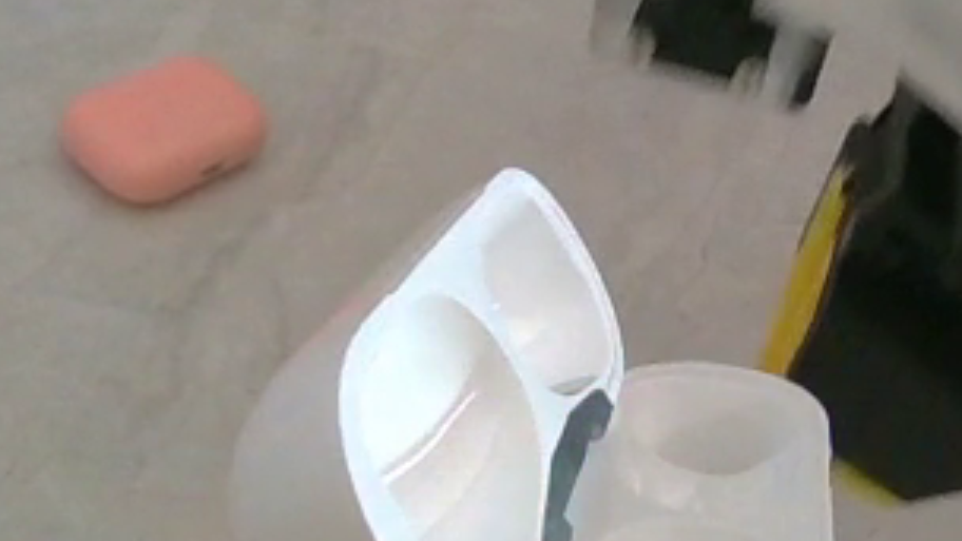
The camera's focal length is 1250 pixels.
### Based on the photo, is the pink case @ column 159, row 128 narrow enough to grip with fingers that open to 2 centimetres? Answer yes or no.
no

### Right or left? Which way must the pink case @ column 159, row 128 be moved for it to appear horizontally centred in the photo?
right

